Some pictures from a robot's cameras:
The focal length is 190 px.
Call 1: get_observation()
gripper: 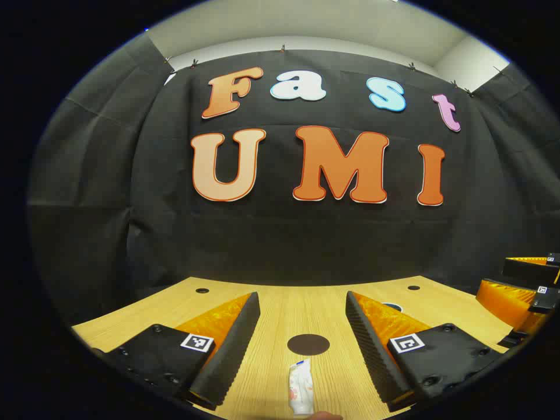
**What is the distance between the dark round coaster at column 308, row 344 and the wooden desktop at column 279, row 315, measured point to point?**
The actual distance between the dark round coaster at column 308, row 344 and the wooden desktop at column 279, row 315 is close to 15.2 cm.

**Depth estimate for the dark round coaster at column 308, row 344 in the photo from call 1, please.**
The camera is separated from the dark round coaster at column 308, row 344 in the photo from call 1 by 29.7 cm.

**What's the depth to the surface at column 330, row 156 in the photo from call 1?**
The estimated depth of the surface at column 330, row 156 in the photo from call 1 from the camera is 57.3 cm.

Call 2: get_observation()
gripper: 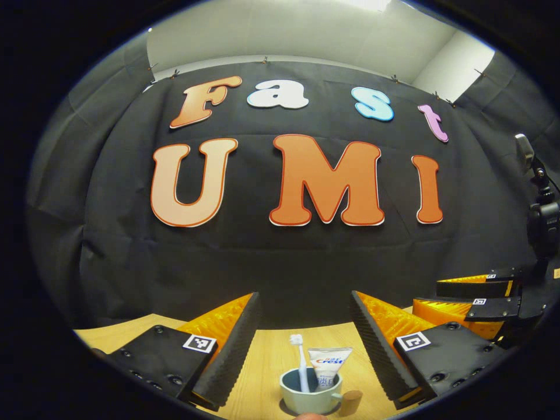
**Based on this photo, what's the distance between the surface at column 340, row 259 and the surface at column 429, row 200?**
The surface at column 340, row 259 and the surface at column 429, row 200 are 43.8 cm apart.

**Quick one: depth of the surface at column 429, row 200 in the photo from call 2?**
The surface at column 429, row 200 in the photo from call 2 sits 53.9 cm from the camera.

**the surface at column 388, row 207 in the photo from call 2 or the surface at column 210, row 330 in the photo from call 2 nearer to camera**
Out of the surface at column 388, row 207 in the photo from call 2 and the surface at column 210, row 330 in the photo from call 2, closest to the camera is the surface at column 210, row 330 in the photo from call 2.

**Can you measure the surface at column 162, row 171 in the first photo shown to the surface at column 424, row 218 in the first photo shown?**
Straight-line distance, the surface at column 162, row 171 in the first photo shown to the surface at column 424, row 218 in the first photo shown: 105.3 cm.

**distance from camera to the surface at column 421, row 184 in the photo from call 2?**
From where the picture was taken, the surface at column 421, row 184 in the photo from call 2 is about 55.1 cm away.

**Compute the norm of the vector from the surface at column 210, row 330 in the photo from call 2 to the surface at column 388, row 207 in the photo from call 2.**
The estimated distance from the surface at column 388, row 207 in the photo from call 2 to the surface at column 210, row 330 in the photo from call 2 is 61.5 cm.

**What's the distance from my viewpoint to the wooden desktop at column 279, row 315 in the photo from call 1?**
The z-distance from the camera to the wooden desktop at column 279, row 315 in the photo from call 1 is 43.7 cm.

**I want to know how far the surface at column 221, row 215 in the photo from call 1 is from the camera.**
Relative to the camera, the surface at column 221, row 215 in the photo from call 1 sits at a depth of 62.9 cm.

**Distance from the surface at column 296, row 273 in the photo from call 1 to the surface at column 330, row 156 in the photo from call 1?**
Taking depth into account, the surface at column 330, row 156 in the photo from call 1 and the surface at column 296, row 273 in the photo from call 1 are 47.8 cm apart.

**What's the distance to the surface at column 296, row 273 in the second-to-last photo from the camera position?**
The surface at column 296, row 273 in the second-to-last photo has a depth from the camera of 63.4 cm.

